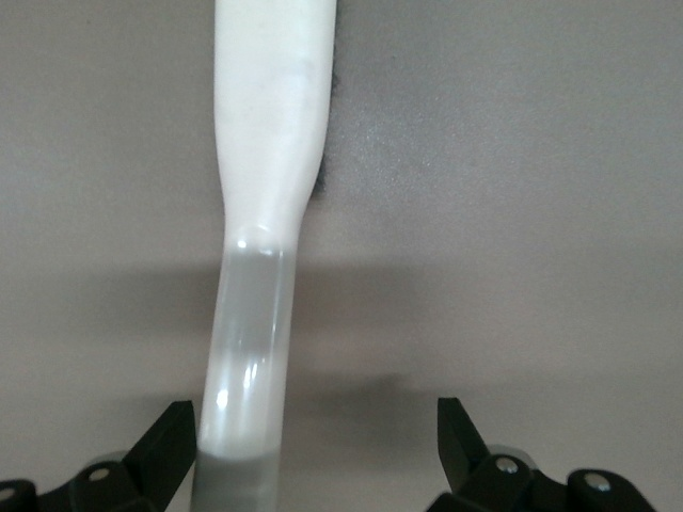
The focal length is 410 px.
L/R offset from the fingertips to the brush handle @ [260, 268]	Left 15 millimetres.
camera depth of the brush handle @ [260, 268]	129 millimetres.
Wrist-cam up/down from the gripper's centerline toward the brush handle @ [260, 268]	Up.
